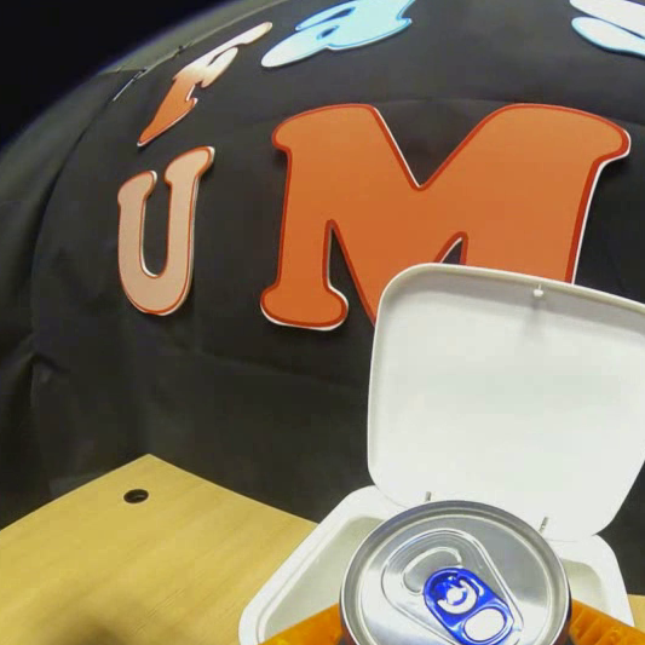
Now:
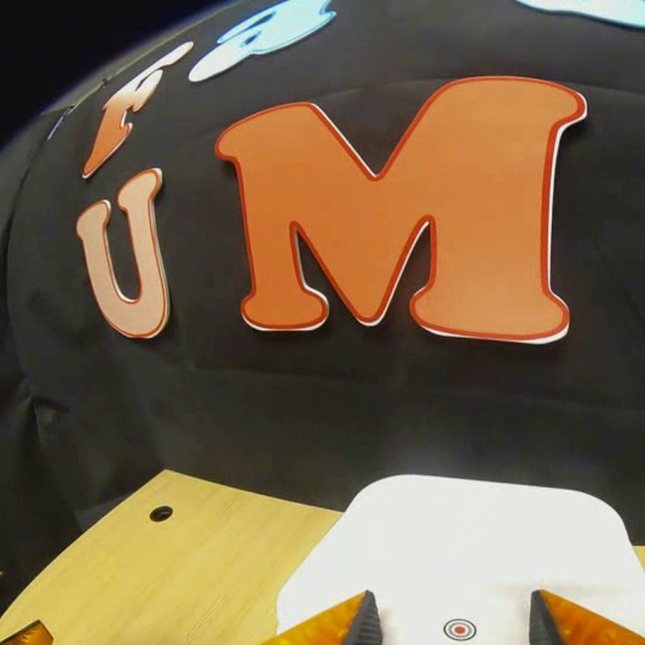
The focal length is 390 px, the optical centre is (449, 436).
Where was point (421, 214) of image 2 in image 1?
[456, 230]
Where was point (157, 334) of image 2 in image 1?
[171, 313]
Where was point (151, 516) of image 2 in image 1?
[126, 496]
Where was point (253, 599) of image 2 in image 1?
[216, 595]
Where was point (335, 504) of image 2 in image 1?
[312, 514]
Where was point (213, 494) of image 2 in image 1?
[192, 486]
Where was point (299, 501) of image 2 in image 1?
[277, 507]
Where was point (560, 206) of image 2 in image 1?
[591, 239]
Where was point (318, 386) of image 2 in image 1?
[320, 389]
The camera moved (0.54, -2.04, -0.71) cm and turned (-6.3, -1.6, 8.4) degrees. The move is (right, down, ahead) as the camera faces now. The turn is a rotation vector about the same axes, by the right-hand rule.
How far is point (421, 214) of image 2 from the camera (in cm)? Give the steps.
In image 1: (456, 230)
Lens distortion: too large to triangulate
Estimated depth: about 27.5 cm
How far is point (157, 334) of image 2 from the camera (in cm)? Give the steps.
In image 1: (171, 313)
Lens distortion: too large to triangulate
Estimated depth: about 43.5 cm
